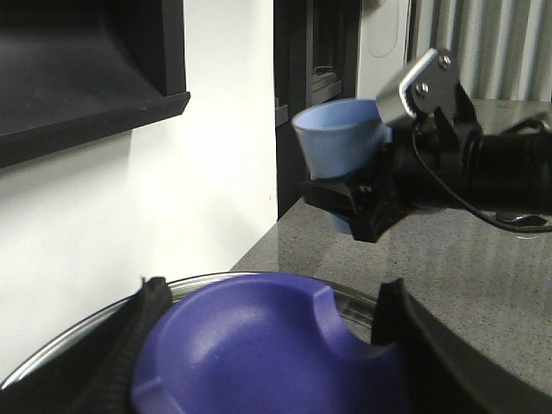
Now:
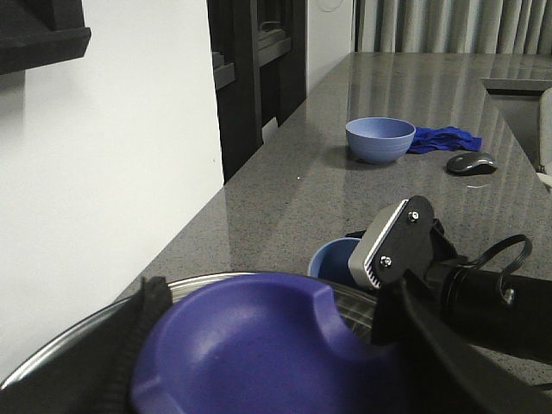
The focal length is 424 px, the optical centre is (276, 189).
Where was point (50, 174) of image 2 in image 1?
[143, 208]
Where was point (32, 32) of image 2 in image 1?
[150, 97]
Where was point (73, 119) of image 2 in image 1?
[164, 162]
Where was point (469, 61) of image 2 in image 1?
[523, 109]
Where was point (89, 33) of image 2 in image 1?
[189, 96]
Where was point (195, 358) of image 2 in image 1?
moved
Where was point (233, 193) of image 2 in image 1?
[285, 229]
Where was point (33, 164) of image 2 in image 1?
[132, 199]
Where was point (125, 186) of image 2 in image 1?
[197, 219]
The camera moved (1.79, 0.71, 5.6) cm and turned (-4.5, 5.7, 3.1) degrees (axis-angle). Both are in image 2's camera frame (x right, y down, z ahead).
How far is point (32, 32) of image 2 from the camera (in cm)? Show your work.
Same point in image 1: (150, 97)
Lens distortion: small
Corrected for the turn = (150, 97) rotated by (4.5, -5.7, -3.1) degrees = (93, 66)
Shift in x = 93 − 32 = 61 px
Pixels from centre = 93 − 276 = -183 px
Depth = (focal length × move right − pixels from centre × move ahead) / shift = (424 × 1.79 − (-183) × 5.6) / 61 = (758.96 − (-1024.8)) / 61 = 1783.76 / 61 = 29.2 cm
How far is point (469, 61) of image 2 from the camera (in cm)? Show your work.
Same point in image 1: (523, 109)
Lens distortion: small
Corrected for the turn = (523, 109) rotated by (4.5, -5.7, -3.1) degrees = (468, 67)
Shift in y = 67 − 61 = 6 px, too small to triangulate
Depth ≈ 193.4 cm
